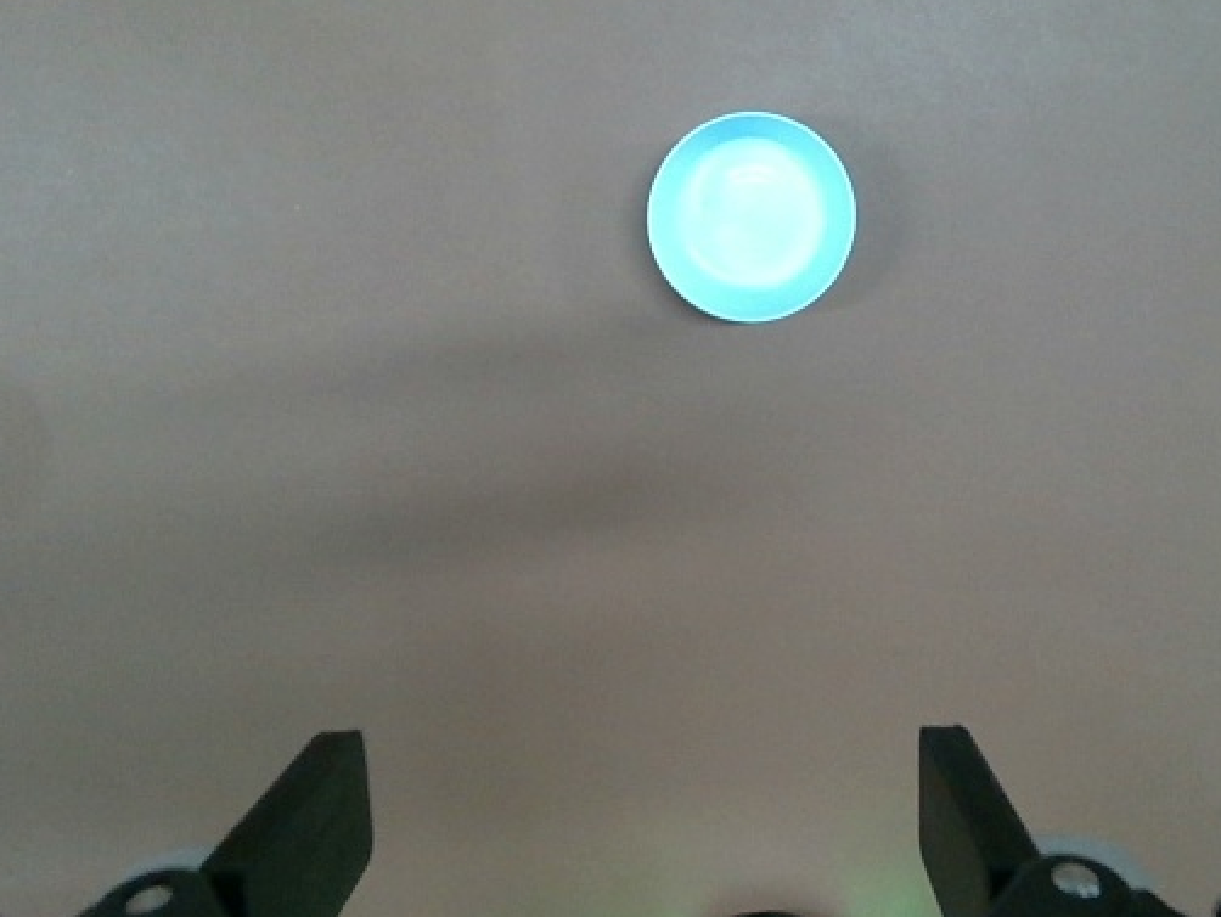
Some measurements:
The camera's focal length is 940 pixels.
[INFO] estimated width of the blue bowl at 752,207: 12.3 cm
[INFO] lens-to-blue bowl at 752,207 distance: 57.5 cm
